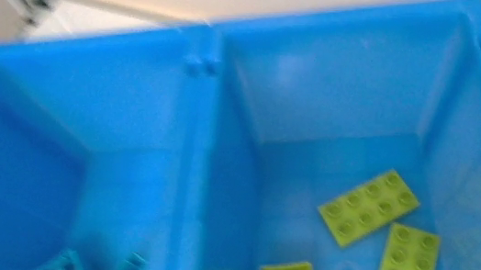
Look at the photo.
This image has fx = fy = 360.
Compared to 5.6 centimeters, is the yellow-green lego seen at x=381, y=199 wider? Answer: no
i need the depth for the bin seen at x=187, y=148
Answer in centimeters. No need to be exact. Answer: I'd say 17 centimeters.
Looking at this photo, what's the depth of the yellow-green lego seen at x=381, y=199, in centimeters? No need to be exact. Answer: About 25 centimeters.
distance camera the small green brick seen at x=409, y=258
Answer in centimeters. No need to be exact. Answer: The small green brick seen at x=409, y=258 sits about 23 centimeters away.
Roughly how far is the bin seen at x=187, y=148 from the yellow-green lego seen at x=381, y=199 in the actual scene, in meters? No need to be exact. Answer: I get 0.14 meters.
